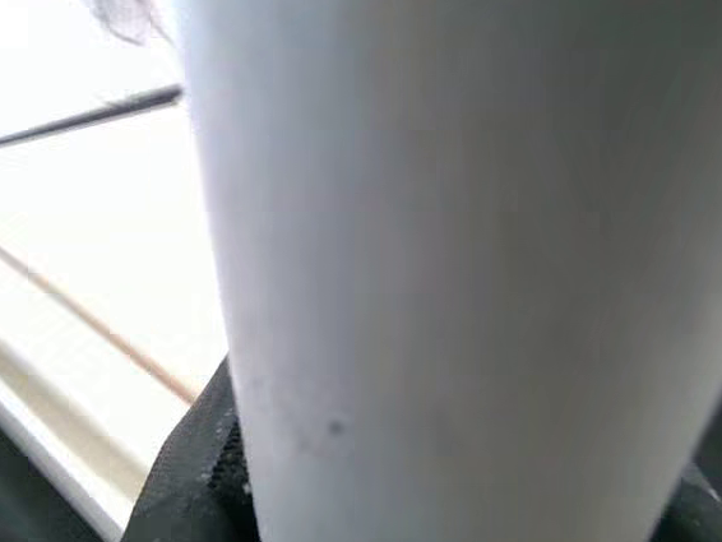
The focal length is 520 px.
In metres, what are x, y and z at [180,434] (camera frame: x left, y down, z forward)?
(0.023, 0.021, 0.066)

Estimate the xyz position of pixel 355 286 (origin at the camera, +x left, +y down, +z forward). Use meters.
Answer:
(0.001, 0.002, 0.050)

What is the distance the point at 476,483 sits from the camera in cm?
5.7

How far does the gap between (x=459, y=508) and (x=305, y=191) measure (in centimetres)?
3.9

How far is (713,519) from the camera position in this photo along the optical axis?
0.208 feet

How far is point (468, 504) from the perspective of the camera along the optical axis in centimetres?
5.8

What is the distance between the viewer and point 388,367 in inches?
2.10

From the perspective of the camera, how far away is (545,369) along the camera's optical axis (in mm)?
51

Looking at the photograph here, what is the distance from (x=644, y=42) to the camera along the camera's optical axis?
40 millimetres

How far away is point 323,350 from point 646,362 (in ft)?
0.108

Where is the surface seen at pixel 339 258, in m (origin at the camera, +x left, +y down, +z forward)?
(0.002, -0.001, 0.050)

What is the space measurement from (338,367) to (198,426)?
24 millimetres

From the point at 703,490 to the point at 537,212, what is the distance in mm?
48

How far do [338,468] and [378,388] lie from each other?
1.2cm

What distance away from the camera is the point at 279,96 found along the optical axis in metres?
0.046

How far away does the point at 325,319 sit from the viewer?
53 millimetres

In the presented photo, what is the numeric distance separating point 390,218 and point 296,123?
1.2cm

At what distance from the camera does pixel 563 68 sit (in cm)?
4.0
